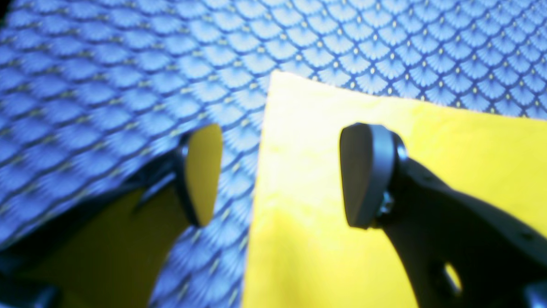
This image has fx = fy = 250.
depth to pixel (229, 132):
9.1 in.
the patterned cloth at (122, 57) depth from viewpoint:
9.6 in.
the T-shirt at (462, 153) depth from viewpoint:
9.4 in.
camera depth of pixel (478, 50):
10.7 in.
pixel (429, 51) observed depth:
10.4 in.
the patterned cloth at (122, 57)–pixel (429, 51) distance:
12.3 in.
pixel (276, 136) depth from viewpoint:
9.2 in.
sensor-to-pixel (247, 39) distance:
10.0 in.
